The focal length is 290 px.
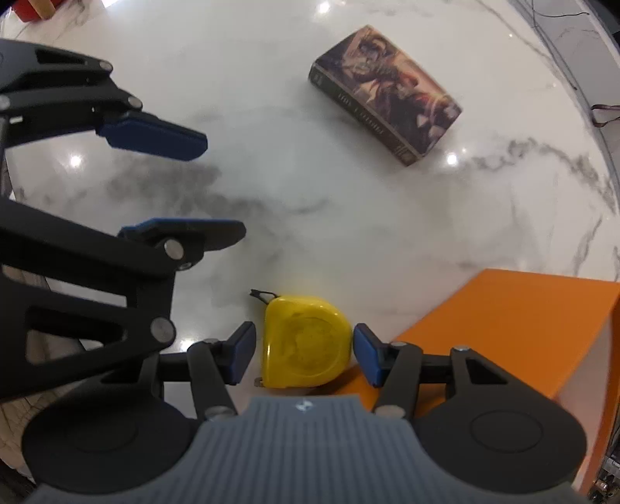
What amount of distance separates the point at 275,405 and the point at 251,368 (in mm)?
123

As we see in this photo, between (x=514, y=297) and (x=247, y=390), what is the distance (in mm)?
169

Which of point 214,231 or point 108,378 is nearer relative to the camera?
point 108,378

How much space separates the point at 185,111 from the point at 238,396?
0.183 metres

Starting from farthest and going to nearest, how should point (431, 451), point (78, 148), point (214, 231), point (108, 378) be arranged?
point (78, 148)
point (214, 231)
point (108, 378)
point (431, 451)

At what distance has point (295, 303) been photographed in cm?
13.8

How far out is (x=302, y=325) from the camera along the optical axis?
13.7 centimetres

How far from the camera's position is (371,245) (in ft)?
0.566

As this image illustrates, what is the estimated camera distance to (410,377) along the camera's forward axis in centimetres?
7.4

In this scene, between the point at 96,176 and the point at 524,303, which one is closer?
the point at 524,303

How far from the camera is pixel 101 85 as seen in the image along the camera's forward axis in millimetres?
82

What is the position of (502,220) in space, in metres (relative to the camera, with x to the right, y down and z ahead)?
(0.153, -0.031, 0.185)

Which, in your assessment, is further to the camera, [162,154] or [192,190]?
[192,190]

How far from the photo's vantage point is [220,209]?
0.161 metres

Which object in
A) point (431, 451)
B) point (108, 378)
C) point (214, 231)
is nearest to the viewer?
point (431, 451)

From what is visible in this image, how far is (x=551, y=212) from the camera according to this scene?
19.3 cm

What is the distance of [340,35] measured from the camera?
16.3 cm

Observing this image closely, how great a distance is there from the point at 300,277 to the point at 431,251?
0.286 feet

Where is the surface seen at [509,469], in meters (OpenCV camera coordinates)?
(0.037, 0.038, 0.032)

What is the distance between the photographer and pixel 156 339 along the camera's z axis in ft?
0.213

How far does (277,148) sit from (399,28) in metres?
0.151

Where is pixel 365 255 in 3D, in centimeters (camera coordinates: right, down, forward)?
(3.7, -0.3, 17.3)

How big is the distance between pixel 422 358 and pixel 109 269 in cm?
10.1
